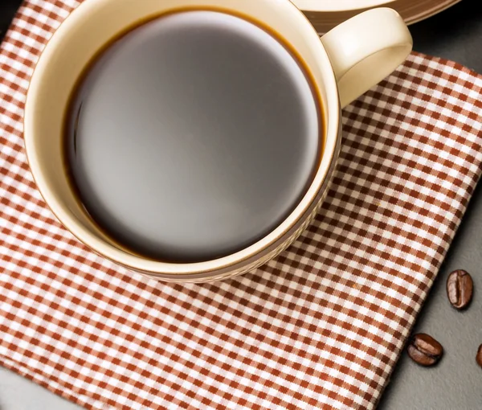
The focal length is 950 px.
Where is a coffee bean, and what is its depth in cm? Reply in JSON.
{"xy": [459, 289], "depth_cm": 29.9}
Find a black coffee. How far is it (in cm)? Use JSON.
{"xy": [194, 136], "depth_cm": 24.6}
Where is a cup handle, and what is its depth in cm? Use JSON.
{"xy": [366, 51], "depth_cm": 22.6}
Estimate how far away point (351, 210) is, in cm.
26.8
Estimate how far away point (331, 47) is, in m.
0.230
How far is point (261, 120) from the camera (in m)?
0.245
